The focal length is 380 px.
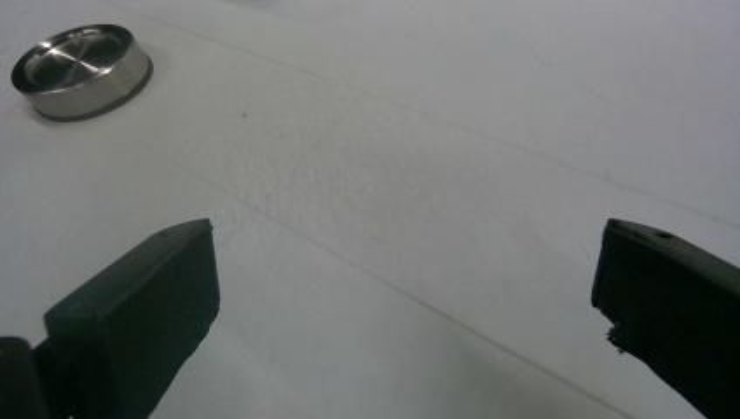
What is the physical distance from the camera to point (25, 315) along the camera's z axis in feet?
0.51

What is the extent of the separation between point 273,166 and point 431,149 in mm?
80

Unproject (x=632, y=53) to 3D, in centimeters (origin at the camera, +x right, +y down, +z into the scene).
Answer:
(15.3, -9.1, 21.9)

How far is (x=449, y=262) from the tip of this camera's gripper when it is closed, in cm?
5.0

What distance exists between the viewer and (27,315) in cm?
15.7

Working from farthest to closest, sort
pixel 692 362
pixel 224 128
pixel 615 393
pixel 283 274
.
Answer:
pixel 224 128, pixel 283 274, pixel 615 393, pixel 692 362

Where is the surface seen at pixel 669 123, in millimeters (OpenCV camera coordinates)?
(149, -43, 187)

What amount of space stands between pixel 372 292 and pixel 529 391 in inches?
2.52

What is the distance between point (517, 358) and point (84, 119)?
10.28 inches

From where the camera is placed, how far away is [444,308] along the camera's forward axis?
144 millimetres

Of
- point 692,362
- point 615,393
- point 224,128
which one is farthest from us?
point 224,128

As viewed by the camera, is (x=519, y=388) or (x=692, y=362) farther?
(x=519, y=388)

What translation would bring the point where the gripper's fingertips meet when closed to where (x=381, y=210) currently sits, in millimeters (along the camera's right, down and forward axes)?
(-3, -6, 58)

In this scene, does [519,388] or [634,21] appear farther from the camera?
[634,21]

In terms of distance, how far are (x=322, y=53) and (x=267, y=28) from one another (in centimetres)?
5.4

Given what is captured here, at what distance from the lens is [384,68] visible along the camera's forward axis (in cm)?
22.8

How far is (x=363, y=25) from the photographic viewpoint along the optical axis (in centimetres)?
25.8

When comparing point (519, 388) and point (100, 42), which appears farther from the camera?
point (100, 42)

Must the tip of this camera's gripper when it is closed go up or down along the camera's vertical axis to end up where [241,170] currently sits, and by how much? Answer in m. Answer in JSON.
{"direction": "up", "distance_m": 0.026}

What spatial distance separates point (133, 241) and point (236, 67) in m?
0.13

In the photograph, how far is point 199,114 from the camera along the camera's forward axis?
0.716 ft

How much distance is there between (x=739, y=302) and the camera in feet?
0.20

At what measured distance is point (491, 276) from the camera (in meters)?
0.15

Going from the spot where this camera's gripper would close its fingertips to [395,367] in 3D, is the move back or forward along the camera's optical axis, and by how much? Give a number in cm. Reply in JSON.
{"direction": "forward", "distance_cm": 2.1}

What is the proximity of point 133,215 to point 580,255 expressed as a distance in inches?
7.90

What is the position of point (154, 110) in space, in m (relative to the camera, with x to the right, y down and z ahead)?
(-0.127, -0.058, 0.223)

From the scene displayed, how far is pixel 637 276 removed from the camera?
0.255 ft
